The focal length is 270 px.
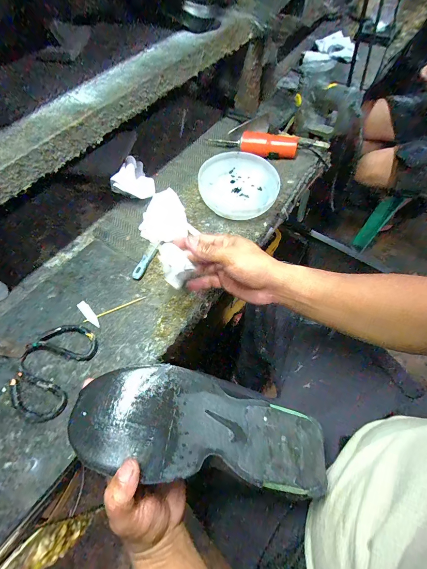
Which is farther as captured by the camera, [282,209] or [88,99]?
[282,209]

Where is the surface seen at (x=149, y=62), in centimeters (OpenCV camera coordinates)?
(-10.3, -35.8, 43.7)

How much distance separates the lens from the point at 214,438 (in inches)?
10.80

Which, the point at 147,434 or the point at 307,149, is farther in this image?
the point at 307,149

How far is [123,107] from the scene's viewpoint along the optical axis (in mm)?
416

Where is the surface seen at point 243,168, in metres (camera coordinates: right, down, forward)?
(0.062, -0.237, 0.554)

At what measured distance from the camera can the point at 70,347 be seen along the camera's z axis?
41.3 cm

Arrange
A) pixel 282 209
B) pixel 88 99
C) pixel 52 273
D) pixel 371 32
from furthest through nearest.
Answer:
pixel 371 32
pixel 282 209
pixel 52 273
pixel 88 99

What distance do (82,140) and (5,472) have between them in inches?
17.57

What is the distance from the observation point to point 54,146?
0.362m

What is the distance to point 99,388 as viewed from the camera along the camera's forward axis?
0.906 feet

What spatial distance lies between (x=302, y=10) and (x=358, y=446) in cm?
83.0

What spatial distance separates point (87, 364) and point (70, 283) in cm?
15.2

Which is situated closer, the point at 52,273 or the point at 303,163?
the point at 52,273

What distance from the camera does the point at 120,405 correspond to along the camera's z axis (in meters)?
0.268

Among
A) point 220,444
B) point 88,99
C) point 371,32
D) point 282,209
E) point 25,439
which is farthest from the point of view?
point 371,32

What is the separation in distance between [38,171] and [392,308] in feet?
1.615

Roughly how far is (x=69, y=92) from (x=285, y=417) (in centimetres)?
54.1

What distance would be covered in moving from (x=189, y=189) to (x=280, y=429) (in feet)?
1.513

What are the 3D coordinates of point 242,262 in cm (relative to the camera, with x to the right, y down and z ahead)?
(3.6, -2.8, 33.2)

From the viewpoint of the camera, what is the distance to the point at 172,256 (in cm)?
36.2

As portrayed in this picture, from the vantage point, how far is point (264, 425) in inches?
11.81

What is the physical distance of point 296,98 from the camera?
64.6 centimetres
